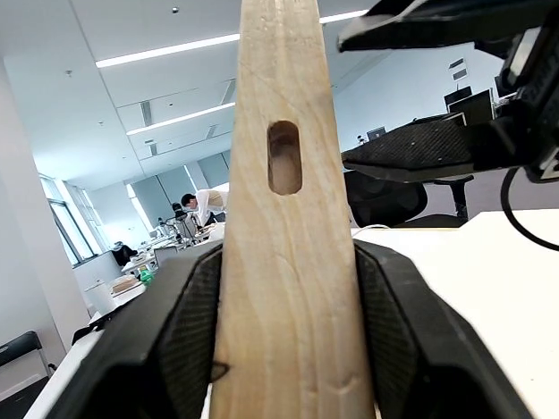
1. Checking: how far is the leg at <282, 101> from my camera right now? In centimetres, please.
It's roughly 10.0 centimetres from the lens.
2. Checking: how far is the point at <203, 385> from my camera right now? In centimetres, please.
It's roughly 6.5 centimetres from the lens.
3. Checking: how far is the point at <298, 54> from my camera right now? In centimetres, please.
It's roughly 11.0 centimetres from the lens.
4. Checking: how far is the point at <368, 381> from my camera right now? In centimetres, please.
It's roughly 6.4 centimetres from the lens.
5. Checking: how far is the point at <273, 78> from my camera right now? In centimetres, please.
It's roughly 10.5 centimetres from the lens.
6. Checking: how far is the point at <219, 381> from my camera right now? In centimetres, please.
It's roughly 6.6 centimetres from the lens.
